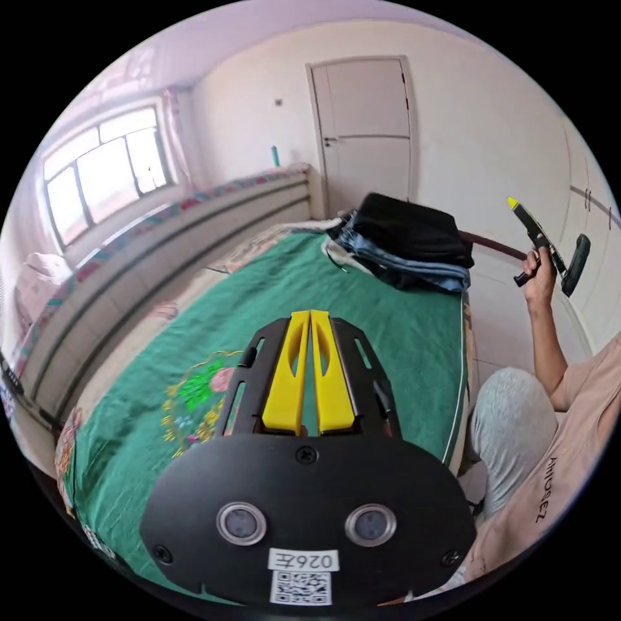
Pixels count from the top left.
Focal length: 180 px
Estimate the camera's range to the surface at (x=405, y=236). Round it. 58 centimetres
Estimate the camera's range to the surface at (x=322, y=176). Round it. 235 centimetres
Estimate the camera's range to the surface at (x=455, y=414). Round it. 30 centimetres
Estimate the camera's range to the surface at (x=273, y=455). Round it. 5 centimetres
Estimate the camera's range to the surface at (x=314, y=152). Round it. 211 centimetres
